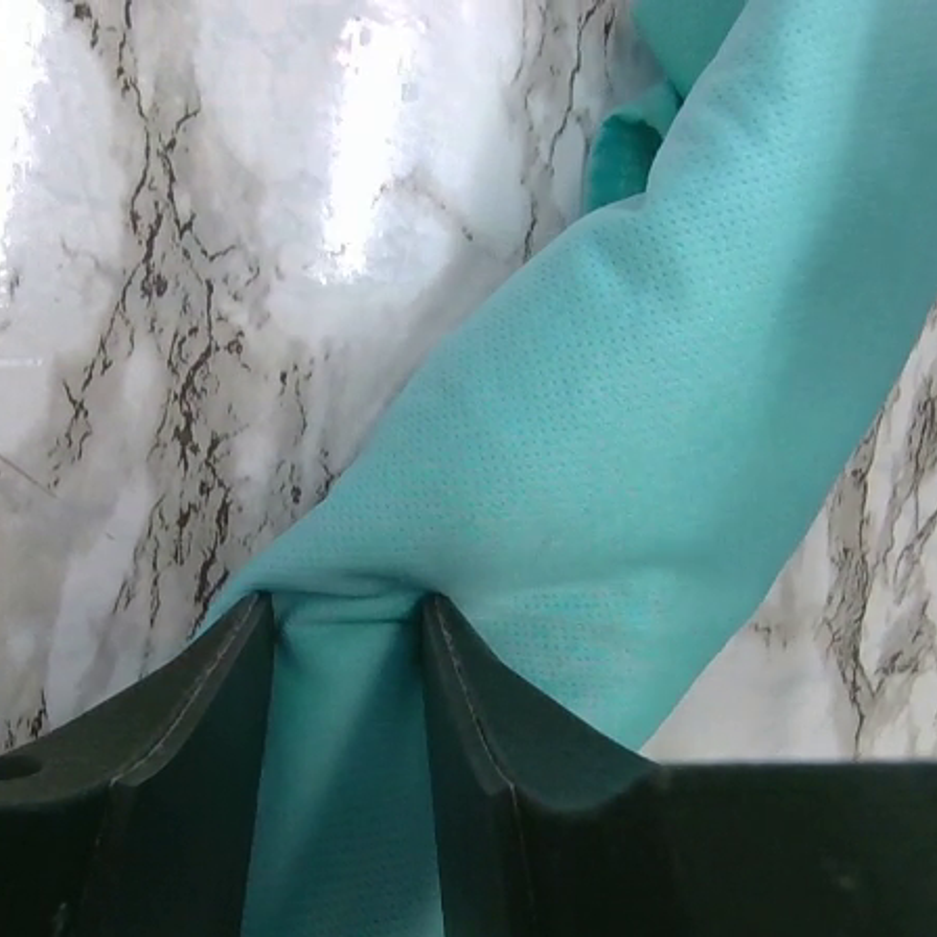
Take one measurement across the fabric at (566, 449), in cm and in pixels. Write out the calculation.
True size ≈ 7.3 cm
Edges: (434, 355), (766, 591)
Size in pixels = √((766 - 434)² + (591 - 355)²) = 407 px
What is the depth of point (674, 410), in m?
0.125
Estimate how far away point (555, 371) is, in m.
0.127
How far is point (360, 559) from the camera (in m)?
0.136
